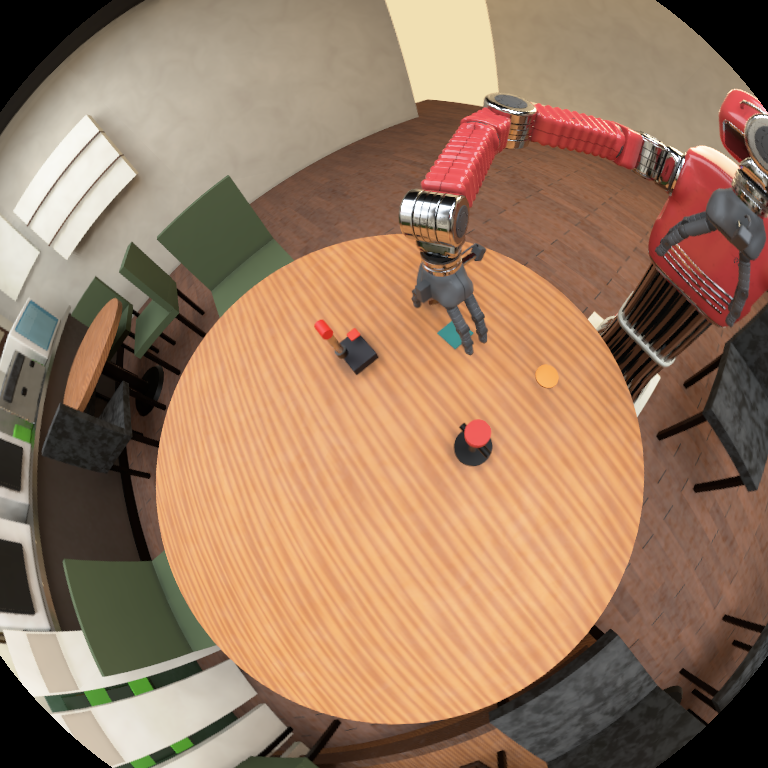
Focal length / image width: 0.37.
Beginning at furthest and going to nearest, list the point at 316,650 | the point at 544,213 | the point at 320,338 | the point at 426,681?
the point at 544,213 > the point at 320,338 > the point at 316,650 > the point at 426,681

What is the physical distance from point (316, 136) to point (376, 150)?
844mm

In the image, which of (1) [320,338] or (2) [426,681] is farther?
(1) [320,338]

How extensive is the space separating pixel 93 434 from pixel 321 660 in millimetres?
1708

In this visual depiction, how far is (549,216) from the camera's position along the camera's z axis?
155.8 centimetres

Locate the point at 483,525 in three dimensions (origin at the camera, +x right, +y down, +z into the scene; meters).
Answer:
(0.168, 0.239, 0.418)

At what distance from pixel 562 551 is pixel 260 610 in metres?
0.613

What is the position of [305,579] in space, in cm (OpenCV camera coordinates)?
(-15.3, 38.1, 44.7)

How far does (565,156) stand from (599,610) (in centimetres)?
354.1

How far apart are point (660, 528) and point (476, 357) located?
1.360 meters

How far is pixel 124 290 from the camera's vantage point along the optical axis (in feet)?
7.767

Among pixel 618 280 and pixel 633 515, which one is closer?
pixel 633 515

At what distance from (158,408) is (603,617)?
10.437 feet

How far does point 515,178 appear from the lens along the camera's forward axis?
5.921ft

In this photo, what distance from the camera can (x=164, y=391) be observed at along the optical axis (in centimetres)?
186.2

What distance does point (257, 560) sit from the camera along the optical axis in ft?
1.580

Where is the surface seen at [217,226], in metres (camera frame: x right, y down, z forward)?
(-0.867, -0.820, 1.140)

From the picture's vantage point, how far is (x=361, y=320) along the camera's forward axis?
636 millimetres

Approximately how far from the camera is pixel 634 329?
644mm

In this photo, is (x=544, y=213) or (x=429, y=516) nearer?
(x=429, y=516)

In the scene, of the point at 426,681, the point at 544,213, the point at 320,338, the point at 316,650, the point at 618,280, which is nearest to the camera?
the point at 426,681

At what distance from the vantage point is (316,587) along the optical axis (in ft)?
1.434

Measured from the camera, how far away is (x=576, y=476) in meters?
0.402
